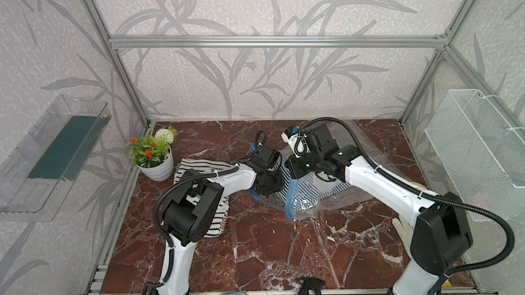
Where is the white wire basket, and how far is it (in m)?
(490, 167), 0.656 m
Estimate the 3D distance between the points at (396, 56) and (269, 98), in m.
0.524
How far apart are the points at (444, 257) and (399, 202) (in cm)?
11.0
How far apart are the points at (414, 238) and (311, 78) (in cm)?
76.9
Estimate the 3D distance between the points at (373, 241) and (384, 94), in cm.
63.1
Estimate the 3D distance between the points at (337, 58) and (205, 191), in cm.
75.6
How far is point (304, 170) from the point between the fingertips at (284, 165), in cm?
11.6
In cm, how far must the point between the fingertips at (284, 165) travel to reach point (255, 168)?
14.7
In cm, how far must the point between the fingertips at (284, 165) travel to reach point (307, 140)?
19.4
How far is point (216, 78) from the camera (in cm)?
110.8
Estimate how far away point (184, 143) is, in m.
1.156
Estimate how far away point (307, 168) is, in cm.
75.0
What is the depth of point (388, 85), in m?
1.140
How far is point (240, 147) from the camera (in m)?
1.137
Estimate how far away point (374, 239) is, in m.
0.890
